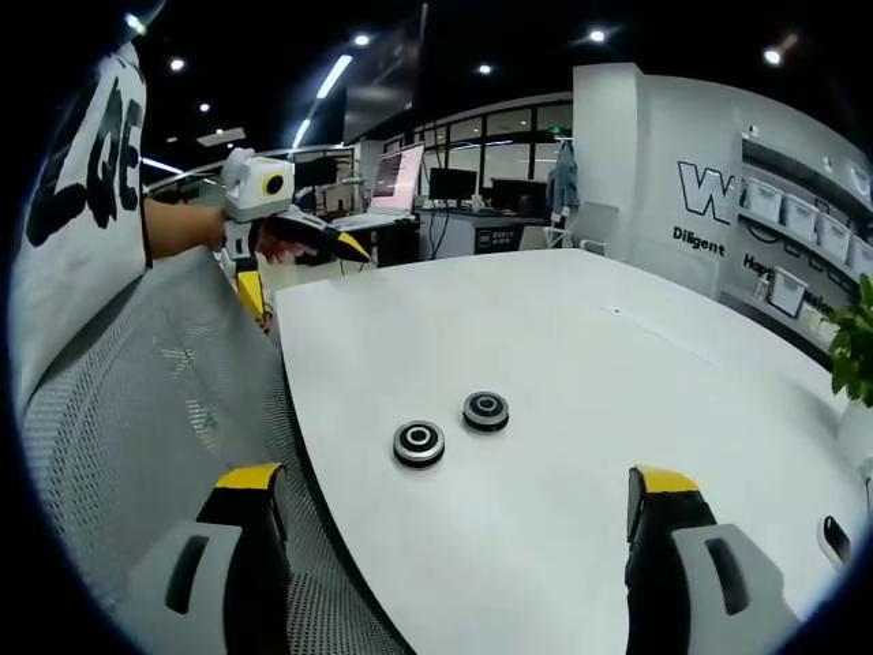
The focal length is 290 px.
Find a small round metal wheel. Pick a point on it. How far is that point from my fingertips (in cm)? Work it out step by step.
Where the fingertips would meet: pixel (456, 470), depth ≈ 12.5 cm
Small round metal wheel: pixel (419, 442), depth ≈ 22.4 cm
Ahead = object depth − fingertip depth = 22.4 − 12.5 = 9.9 cm
Right of the fingertips ≈ -2.7 cm
Down from the fingertips ≈ 2.4 cm
Distance = √(ahead² + right² + down²) = √(9.9² + (-2.7)² + 2.4²) = 10.5 cm
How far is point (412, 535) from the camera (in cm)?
16.9
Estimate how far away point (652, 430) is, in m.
0.250
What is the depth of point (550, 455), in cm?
23.6
